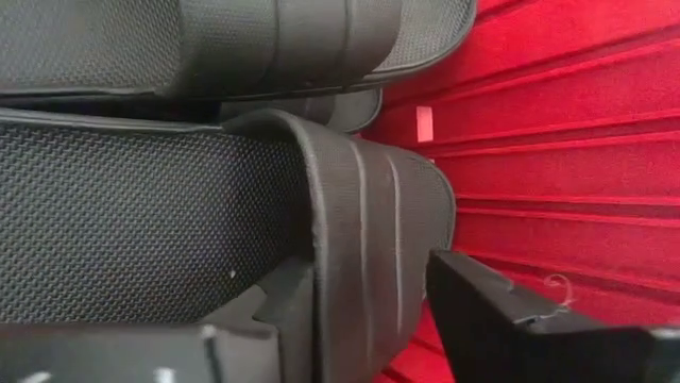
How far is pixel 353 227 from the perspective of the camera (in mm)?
103

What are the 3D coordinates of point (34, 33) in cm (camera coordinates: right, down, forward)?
(-8.9, -4.6, 9.9)

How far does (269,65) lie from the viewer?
0.099m

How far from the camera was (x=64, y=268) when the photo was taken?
9.3 centimetres

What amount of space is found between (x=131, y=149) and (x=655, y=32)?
0.183m

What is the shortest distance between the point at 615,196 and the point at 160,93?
17.3cm

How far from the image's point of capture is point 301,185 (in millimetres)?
124

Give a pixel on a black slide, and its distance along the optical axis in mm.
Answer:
[361,245], 107 mm

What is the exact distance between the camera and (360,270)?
10.6cm

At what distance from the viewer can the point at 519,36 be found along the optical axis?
16.2 centimetres

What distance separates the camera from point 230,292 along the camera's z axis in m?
0.115

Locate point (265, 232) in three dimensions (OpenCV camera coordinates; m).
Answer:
(-0.027, 0.014, 0.121)

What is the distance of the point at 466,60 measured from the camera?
18.5cm

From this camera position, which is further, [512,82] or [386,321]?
[512,82]

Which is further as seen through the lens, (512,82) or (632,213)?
(512,82)

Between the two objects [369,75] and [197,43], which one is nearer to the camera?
[197,43]

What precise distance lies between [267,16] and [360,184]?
5.4cm

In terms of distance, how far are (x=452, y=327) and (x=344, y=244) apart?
0.035 metres
